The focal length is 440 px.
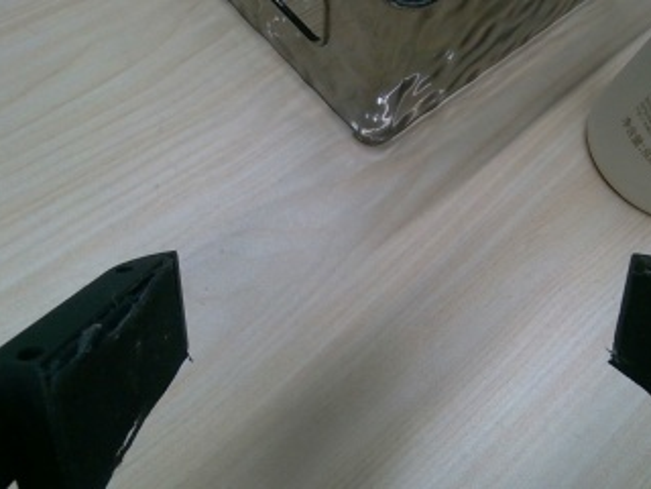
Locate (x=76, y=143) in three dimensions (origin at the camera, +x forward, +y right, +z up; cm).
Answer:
(19.5, -10.6, 4.3)

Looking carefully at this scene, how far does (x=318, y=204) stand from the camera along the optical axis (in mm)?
187

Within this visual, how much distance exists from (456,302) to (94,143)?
166 mm

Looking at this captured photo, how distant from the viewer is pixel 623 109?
174 millimetres

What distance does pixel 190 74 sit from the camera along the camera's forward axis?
0.684ft

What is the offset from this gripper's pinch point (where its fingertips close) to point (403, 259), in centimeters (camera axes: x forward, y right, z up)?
(6.8, 1.3, 0.0)

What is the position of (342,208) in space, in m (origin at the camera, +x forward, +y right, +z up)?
(0.186, 0.008, 0.015)

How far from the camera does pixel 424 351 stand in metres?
0.166

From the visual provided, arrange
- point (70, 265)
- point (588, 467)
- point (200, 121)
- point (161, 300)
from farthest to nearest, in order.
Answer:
point (200, 121) > point (70, 265) > point (588, 467) > point (161, 300)

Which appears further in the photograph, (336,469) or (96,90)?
(96,90)

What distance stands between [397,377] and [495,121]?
127mm

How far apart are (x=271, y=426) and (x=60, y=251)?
0.106 metres

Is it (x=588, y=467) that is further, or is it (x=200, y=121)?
(x=200, y=121)

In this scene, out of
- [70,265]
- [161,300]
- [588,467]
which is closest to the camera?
[161,300]

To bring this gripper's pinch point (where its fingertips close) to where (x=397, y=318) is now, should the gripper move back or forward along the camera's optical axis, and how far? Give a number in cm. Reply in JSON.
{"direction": "forward", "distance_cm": 5.9}

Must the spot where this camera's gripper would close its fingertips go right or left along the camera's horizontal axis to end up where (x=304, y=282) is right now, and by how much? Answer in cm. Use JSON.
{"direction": "left", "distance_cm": 2.7}

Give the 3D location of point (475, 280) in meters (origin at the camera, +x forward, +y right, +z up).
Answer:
(0.176, 0.061, -0.015)

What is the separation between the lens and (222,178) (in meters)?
0.191

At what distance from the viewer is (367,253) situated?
0.589 feet

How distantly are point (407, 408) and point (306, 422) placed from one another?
0.122 feet

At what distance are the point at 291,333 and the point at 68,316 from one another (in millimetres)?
105

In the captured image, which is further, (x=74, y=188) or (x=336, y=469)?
(x=74, y=188)

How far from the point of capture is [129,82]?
0.677 ft

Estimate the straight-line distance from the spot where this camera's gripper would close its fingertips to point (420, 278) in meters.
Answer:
0.068

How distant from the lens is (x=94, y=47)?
0.698 feet

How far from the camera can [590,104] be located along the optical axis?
207mm

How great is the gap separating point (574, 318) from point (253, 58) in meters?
0.185
